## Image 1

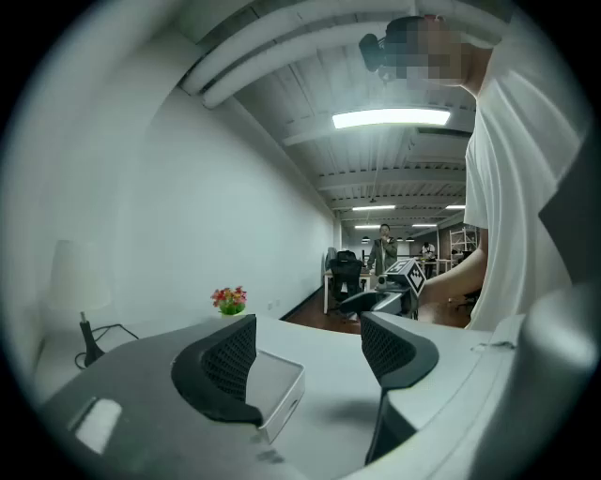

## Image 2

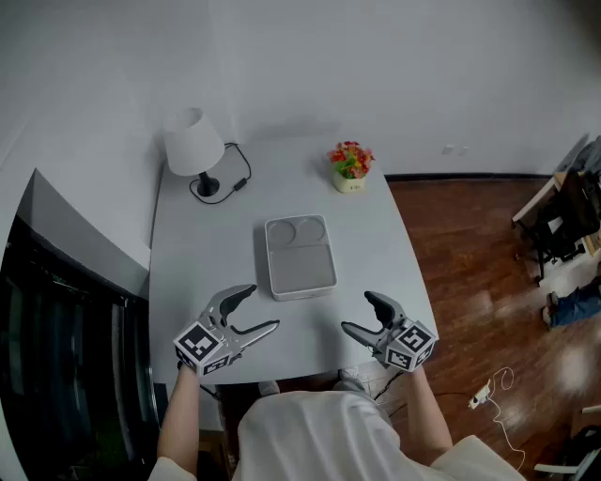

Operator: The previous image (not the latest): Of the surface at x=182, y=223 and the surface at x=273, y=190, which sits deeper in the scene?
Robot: The surface at x=273, y=190
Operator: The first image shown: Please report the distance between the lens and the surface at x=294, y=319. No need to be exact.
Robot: Roughly 2.1 metres
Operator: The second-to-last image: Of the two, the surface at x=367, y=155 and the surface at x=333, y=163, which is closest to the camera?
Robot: The surface at x=367, y=155
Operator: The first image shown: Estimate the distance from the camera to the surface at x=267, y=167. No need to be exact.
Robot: Roughly 1.7 metres
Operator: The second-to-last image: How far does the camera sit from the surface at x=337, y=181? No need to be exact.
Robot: Roughly 3.1 metres
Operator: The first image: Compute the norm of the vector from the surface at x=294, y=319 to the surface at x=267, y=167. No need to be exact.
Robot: Roughly 2.3 metres
